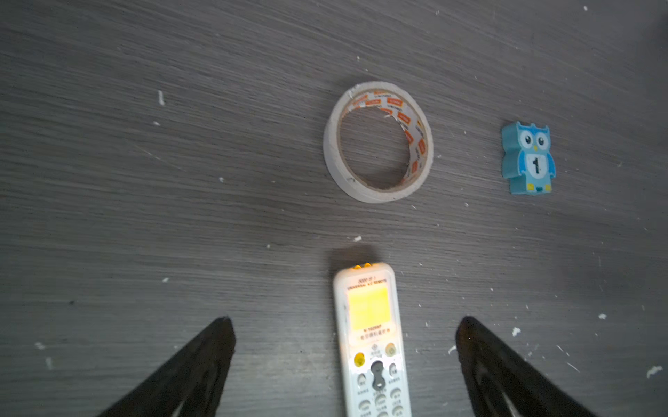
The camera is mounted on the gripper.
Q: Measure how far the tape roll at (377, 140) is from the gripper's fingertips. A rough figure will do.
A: That's about 0.16 metres.
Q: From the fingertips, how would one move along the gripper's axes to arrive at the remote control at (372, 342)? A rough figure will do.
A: 0.02 metres to the right, 0.08 metres down and 0.05 metres forward to reach the remote control at (372, 342).
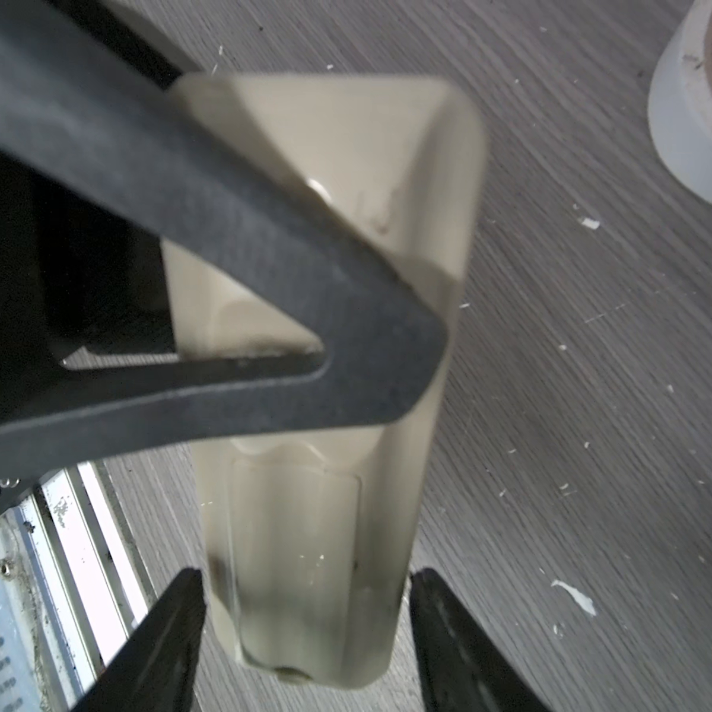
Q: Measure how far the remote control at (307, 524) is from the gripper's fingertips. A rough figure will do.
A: That's about 0.03 metres.
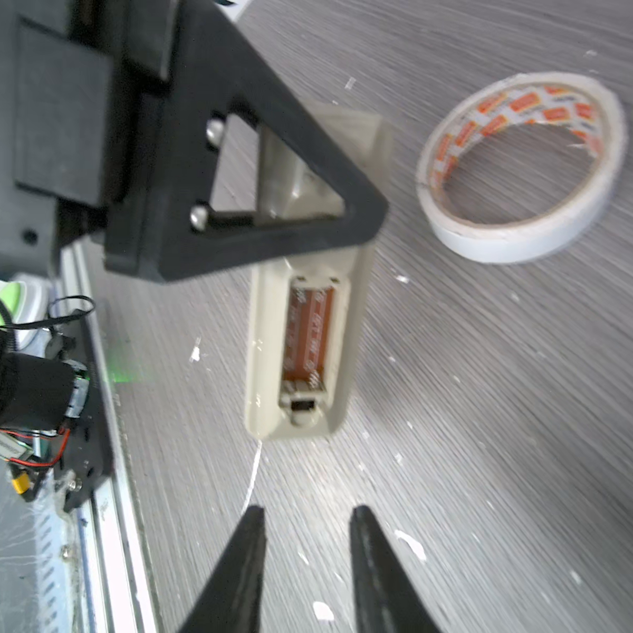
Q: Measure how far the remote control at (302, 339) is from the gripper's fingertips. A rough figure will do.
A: That's about 0.07 metres.
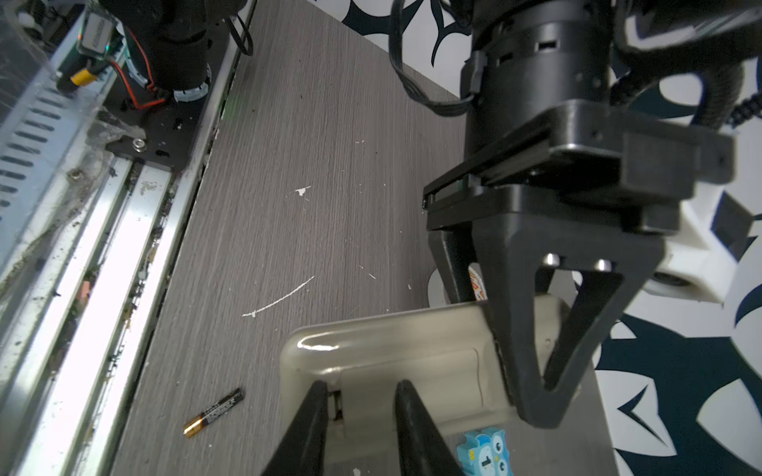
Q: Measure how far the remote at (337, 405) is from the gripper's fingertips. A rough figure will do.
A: That's about 0.01 metres.
